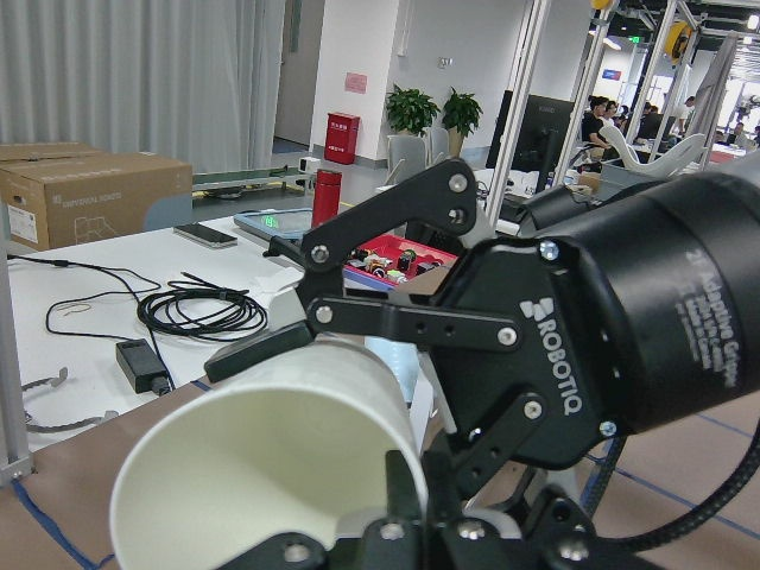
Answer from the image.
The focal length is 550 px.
Centering the tool tip on the white cup at (276, 454) calls for a sideways translation of 5 cm left.
The fingertips would come level with the white cup at (276, 454) after a forward move of 5 cm.
